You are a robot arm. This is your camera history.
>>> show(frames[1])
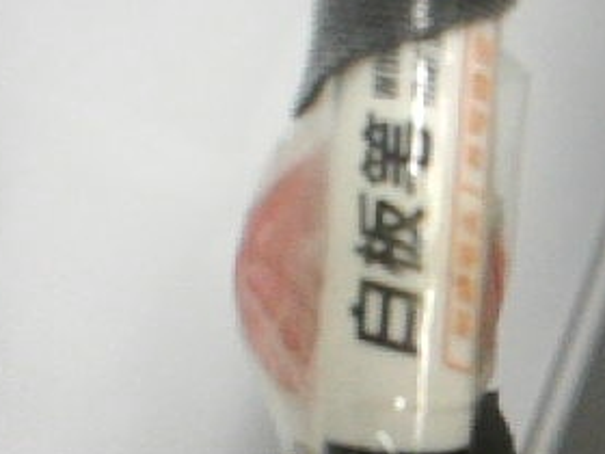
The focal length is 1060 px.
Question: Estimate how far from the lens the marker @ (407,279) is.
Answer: roughly 10cm

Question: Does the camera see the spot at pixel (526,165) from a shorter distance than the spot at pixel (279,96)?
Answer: no

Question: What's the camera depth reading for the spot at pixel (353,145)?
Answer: roughly 11cm

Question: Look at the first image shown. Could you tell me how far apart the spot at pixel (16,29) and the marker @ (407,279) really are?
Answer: roughly 17cm

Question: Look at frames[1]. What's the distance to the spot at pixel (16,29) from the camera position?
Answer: roughly 25cm

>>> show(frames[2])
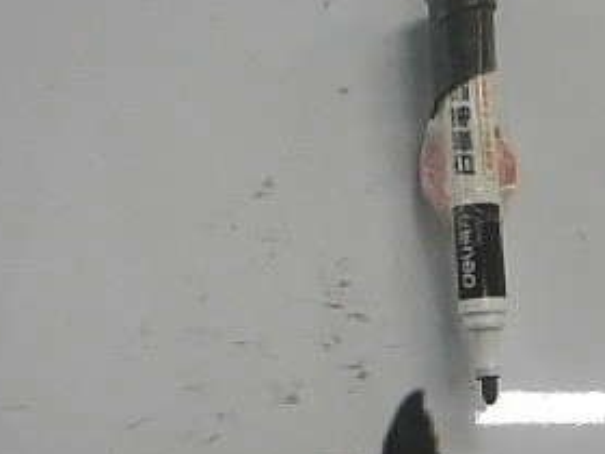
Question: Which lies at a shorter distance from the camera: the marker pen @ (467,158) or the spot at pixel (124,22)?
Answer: the marker pen @ (467,158)

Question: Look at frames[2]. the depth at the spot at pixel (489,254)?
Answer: roughly 30cm

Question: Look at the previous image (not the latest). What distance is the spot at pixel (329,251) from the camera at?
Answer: roughly 11cm

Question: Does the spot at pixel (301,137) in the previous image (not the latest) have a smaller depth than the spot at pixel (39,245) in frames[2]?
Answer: yes

